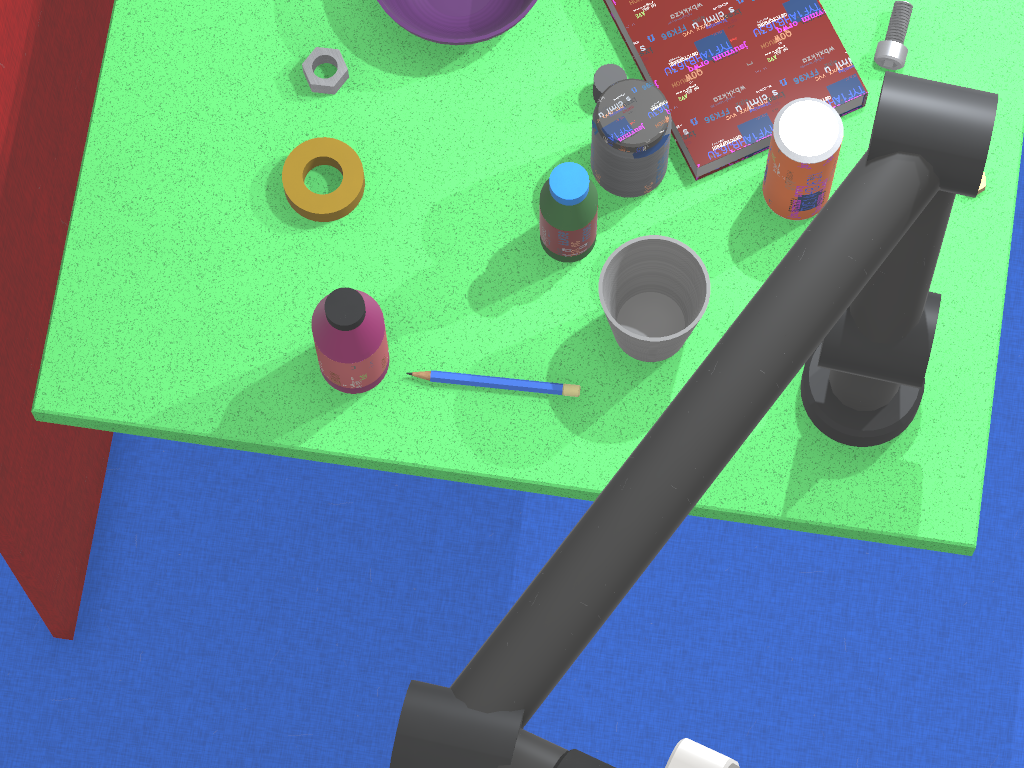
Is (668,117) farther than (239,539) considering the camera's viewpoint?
No

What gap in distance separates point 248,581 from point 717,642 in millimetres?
478

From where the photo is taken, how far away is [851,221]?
221.6cm

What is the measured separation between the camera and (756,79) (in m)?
2.64

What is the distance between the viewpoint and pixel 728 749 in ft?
10.94

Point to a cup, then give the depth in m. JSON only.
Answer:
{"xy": [653, 295], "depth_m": 2.613}

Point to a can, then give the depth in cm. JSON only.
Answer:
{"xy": [802, 158], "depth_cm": 250.8}

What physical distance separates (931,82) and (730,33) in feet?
1.41

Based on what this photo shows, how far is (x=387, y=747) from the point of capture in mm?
3339

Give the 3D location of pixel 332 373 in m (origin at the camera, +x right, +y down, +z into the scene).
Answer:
(-0.137, -0.008, 2.557)

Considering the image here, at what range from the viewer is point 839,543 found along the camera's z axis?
3.40 m

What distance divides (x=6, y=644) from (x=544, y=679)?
1.31m

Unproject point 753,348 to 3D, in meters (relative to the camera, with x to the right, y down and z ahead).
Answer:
(0.159, -0.023, 2.204)

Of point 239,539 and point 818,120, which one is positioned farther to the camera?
point 239,539

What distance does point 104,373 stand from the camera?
8.536 feet

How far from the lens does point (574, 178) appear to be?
2514 mm

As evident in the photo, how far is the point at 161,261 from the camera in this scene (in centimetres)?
262.8

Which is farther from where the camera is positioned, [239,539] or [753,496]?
[239,539]

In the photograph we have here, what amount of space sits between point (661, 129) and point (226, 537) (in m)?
1.02
